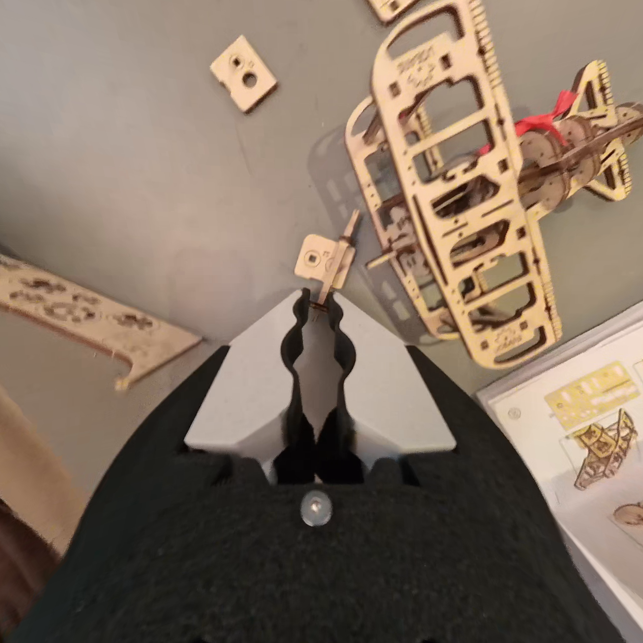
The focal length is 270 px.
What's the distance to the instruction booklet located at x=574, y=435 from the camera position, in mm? The instruction booklet located at x=574, y=435 sits about 147 millimeters away.
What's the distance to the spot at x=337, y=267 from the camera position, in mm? The spot at x=337, y=267 sits about 151 millimeters away.
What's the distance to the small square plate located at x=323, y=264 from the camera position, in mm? The small square plate located at x=323, y=264 sits about 156 millimeters away.
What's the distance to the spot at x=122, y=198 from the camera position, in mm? The spot at x=122, y=198 sits about 159 millimeters away.
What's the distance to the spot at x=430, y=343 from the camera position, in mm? The spot at x=430, y=343 sits about 161 millimeters away.
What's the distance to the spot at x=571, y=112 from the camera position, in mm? The spot at x=571, y=112 sits about 113 millimeters away.
